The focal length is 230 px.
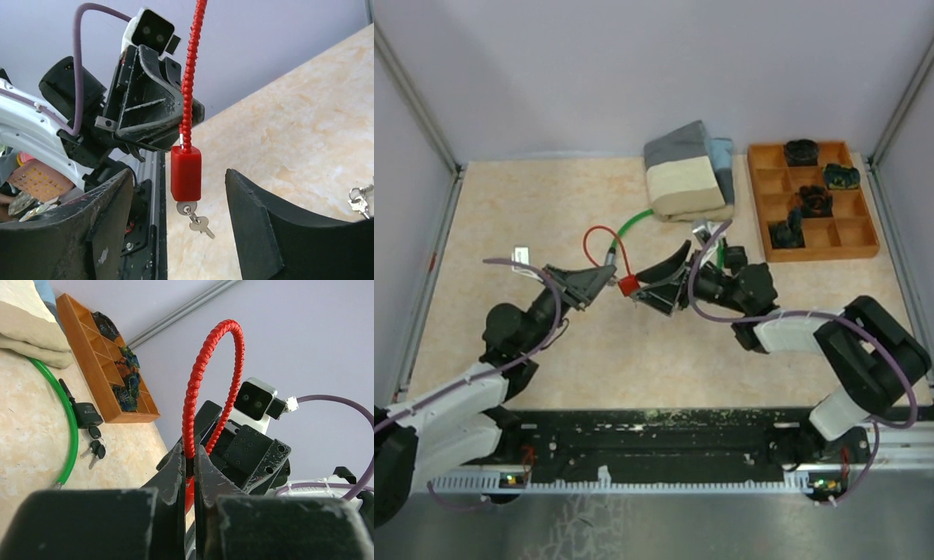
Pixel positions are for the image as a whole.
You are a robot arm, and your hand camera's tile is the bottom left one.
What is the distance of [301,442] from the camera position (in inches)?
29.96

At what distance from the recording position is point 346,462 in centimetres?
72.4

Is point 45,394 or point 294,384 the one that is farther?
point 294,384

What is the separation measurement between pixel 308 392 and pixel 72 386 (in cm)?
70.7

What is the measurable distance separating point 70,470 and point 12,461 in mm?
84

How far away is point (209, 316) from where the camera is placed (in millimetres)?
859

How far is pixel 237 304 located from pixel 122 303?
1.347ft

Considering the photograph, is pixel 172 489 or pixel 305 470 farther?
pixel 305 470

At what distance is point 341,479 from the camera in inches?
16.01

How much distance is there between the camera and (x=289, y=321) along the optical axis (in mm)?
789

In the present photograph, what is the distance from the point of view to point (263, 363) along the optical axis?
2.636 ft

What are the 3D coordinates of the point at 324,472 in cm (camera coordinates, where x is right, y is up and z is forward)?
(44.1, -16.9, 73.9)

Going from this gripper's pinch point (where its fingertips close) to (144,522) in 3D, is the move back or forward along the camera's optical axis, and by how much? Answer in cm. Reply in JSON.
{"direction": "back", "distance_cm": 11.5}

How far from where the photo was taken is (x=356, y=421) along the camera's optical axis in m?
0.722

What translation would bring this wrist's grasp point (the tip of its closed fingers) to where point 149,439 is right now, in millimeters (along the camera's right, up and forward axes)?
(-129, -43, 570)

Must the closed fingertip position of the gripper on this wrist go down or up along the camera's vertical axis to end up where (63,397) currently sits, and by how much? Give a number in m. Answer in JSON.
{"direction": "up", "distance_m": 0.063}

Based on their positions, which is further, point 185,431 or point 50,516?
point 185,431

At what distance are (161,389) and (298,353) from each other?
507 millimetres

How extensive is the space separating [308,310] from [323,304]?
0.160 feet

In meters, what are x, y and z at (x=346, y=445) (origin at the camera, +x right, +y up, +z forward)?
(0.502, -0.080, 0.727)

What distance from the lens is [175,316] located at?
2.864ft

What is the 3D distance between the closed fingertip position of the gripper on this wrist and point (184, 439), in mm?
29

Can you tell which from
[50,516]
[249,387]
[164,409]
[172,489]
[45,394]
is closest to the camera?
[50,516]

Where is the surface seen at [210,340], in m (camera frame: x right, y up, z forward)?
(0.010, 0.039, 0.112)

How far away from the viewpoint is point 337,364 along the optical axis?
0.744 meters

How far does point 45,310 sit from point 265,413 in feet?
1.504

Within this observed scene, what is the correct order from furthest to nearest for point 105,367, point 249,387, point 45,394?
point 105,367, point 45,394, point 249,387
